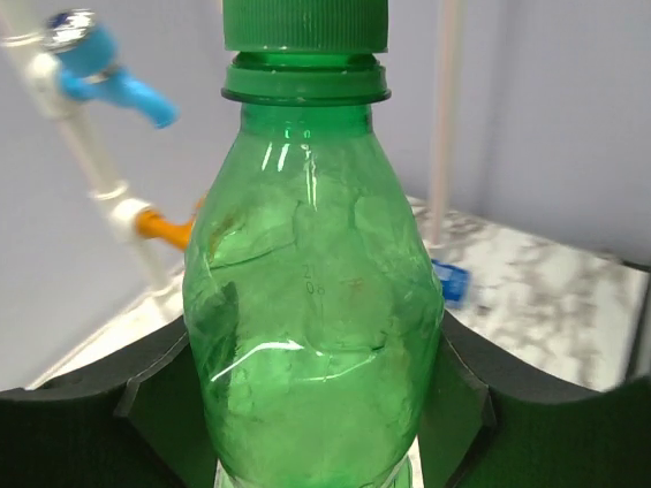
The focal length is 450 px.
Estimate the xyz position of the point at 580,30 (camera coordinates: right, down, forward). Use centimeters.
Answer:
(36.2, -30.4, 62.0)

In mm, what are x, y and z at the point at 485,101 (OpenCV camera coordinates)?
(277, -246, 765)

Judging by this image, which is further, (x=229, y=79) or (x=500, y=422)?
(x=229, y=79)

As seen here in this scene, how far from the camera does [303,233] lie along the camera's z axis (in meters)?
0.080

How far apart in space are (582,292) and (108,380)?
0.776 metres

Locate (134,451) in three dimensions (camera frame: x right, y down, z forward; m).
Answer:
(-0.030, 0.033, 0.073)

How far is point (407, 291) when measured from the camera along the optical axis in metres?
0.086

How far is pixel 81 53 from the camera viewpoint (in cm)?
29.0

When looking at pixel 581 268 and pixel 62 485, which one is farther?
pixel 581 268

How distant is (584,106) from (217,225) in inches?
29.78

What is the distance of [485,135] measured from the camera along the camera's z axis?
0.803 metres

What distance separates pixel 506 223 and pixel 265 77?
0.899 m

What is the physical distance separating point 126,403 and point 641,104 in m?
0.779

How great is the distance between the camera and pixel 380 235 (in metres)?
0.084

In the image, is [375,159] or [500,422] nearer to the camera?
[500,422]

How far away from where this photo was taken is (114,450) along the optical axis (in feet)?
0.218

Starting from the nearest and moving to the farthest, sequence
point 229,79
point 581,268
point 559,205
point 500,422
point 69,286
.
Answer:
point 500,422
point 229,79
point 69,286
point 581,268
point 559,205

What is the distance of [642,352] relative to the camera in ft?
2.030

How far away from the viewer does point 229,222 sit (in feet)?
0.274

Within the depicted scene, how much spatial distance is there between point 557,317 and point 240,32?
723mm

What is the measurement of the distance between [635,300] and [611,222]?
0.492 ft

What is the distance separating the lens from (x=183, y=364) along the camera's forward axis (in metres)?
0.095

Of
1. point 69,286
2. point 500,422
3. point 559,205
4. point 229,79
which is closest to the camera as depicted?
point 500,422
